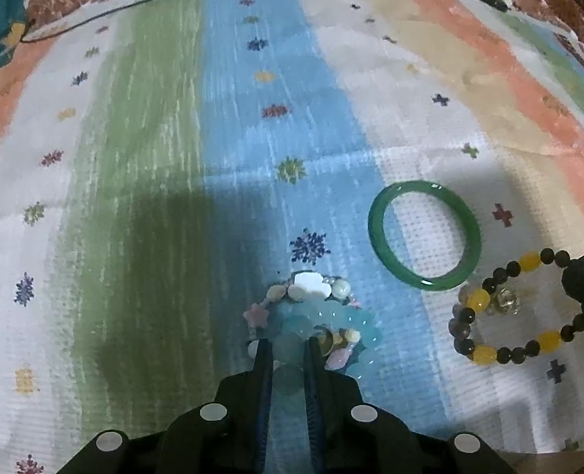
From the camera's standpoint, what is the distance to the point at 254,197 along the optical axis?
20.8cm

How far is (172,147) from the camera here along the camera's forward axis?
0.744 ft

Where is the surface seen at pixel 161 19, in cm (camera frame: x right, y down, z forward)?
(-15.8, -27.6, 33.2)

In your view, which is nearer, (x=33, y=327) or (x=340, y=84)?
(x=33, y=327)

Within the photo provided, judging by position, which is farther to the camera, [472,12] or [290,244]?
[472,12]

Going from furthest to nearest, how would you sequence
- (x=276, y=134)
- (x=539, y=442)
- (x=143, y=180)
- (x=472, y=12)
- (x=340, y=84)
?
(x=472, y=12), (x=340, y=84), (x=276, y=134), (x=143, y=180), (x=539, y=442)

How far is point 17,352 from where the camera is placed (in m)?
0.146

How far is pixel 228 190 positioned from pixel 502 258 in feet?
0.608

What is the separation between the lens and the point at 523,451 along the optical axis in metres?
0.133

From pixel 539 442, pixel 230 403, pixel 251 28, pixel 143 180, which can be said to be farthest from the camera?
pixel 251 28

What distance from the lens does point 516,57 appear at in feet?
1.141

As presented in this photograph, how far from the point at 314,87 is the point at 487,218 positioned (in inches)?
6.68

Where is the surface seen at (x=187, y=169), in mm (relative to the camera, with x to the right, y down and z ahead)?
(-71, -47, 217)

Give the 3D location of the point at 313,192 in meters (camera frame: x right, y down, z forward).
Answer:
(0.013, -0.028, 0.211)

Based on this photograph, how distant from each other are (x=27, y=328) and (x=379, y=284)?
0.709ft

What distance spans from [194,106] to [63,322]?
18.7cm

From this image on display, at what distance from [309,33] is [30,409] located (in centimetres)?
40.0

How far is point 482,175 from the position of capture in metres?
0.221

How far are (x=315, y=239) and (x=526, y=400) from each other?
16.6cm

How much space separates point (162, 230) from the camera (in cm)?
19.4

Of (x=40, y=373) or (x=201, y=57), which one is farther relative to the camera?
(x=201, y=57)

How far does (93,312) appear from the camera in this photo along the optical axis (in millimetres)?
164

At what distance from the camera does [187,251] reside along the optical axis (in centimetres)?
18.8
